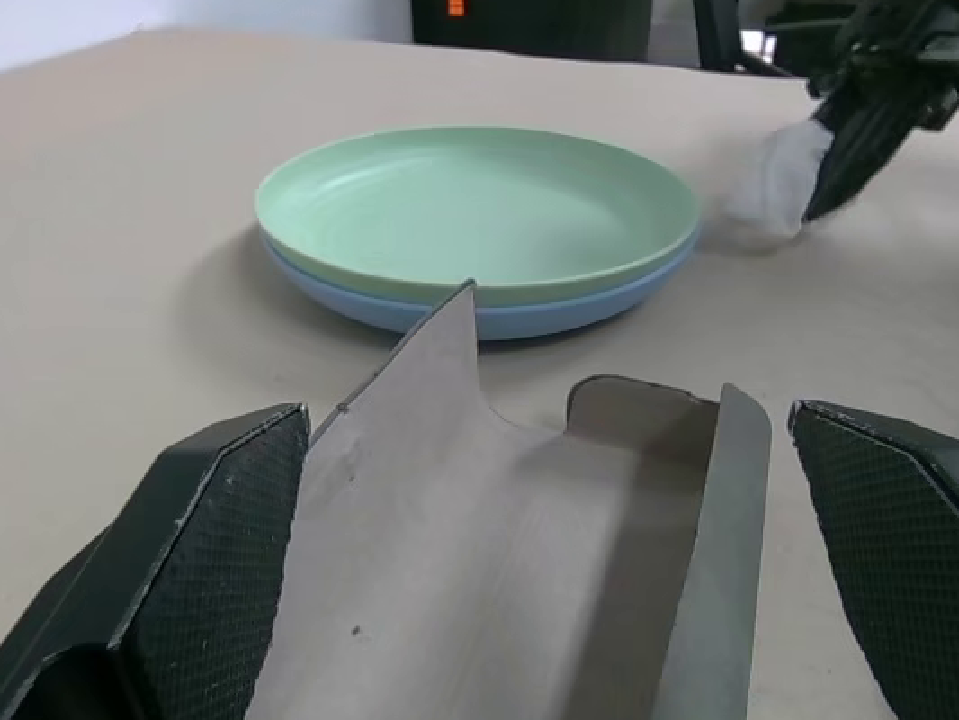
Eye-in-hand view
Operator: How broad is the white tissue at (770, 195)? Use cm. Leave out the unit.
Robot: 3.1
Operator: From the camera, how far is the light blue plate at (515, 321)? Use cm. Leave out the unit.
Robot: 25.1
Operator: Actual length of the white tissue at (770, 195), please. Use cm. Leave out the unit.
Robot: 5.2
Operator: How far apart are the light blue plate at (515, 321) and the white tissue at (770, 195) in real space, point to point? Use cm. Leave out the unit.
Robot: 14.8
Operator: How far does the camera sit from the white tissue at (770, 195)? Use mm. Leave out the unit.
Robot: 318
